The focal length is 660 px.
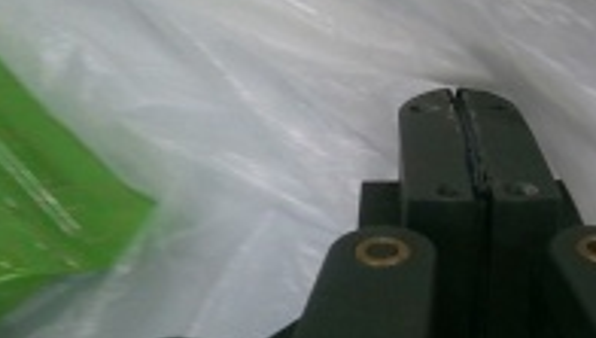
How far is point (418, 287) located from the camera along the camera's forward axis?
6.5cm

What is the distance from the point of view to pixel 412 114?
93 mm

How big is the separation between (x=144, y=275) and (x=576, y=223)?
62 millimetres

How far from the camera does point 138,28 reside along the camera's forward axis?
0.127 metres

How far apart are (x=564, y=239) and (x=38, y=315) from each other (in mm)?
80

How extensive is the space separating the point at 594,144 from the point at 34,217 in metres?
0.090

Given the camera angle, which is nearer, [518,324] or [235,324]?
[518,324]

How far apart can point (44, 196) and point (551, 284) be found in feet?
0.283

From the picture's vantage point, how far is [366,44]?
109 millimetres

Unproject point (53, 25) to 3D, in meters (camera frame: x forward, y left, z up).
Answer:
(0.132, 0.045, 0.027)

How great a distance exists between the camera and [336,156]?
0.338 ft

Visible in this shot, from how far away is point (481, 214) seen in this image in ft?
0.251

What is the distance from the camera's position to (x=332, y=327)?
0.062 metres

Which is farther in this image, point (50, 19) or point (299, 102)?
point (50, 19)

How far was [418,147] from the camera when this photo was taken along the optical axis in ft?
0.281

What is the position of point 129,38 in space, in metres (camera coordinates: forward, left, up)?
(0.127, 0.030, 0.024)

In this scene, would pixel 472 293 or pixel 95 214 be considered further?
pixel 95 214
